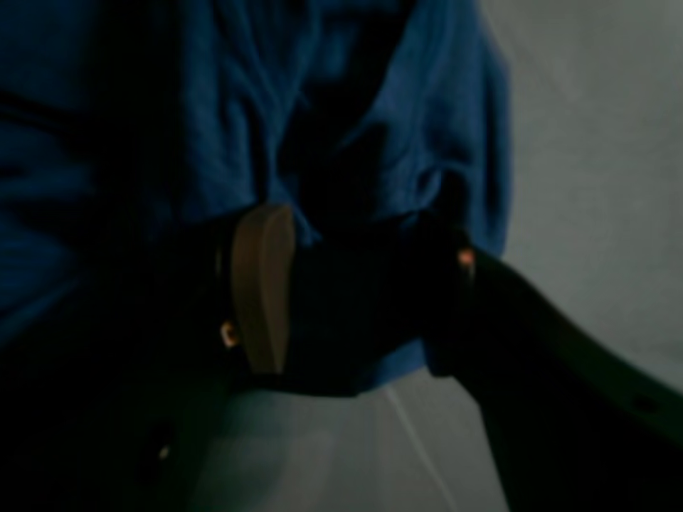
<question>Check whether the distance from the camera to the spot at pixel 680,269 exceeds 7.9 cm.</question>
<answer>Yes.</answer>
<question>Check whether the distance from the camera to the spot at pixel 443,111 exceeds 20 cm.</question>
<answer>No.</answer>
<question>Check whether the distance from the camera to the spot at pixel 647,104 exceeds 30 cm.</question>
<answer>No.</answer>
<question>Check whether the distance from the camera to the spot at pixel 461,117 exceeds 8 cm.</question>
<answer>Yes.</answer>
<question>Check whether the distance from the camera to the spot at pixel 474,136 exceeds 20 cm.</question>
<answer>No.</answer>
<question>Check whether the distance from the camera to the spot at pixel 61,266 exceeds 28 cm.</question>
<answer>No.</answer>
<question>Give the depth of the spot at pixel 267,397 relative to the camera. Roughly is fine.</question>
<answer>15 cm.</answer>
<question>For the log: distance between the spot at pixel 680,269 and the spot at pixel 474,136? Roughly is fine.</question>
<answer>12 cm.</answer>
